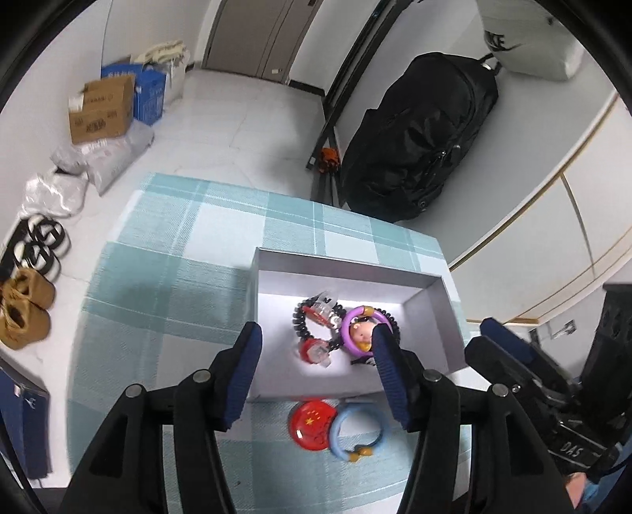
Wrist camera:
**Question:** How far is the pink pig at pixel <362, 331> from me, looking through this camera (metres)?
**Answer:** 0.197 meters

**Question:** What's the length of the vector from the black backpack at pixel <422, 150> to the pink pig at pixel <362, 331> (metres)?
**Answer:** 0.361 meters

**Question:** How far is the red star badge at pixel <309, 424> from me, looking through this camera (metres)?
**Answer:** 0.157 meters

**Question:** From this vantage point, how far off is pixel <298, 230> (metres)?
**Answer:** 0.271 meters

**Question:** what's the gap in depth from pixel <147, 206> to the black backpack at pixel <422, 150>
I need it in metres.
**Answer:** 0.173 meters

